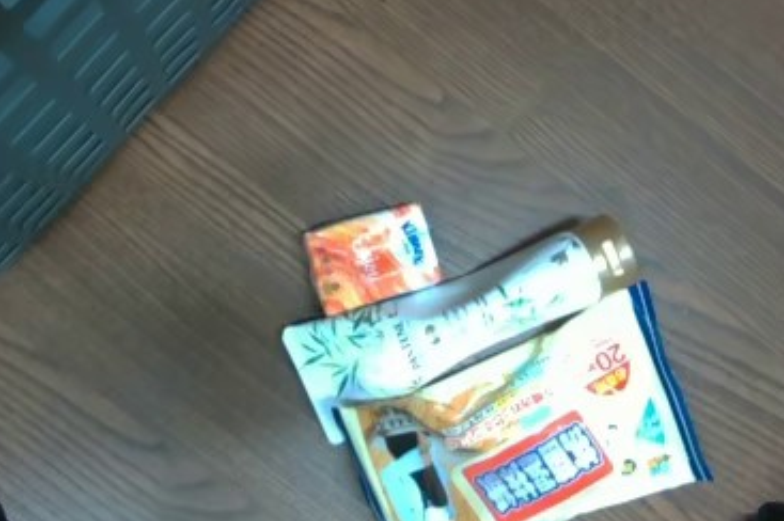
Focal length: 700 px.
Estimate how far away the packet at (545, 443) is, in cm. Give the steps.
True span ≈ 20.3 cm
Opposite edges: (377, 513), (679, 388)
Apparent span = √((679 - 377)² + (513 - 388)²) = 327 px
Distance = focal length × true span / apparent span = 700 × 20.3 / 327 = 43.5 cm
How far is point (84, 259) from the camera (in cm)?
42.9
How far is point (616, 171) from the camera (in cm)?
46.1
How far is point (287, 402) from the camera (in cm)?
43.8
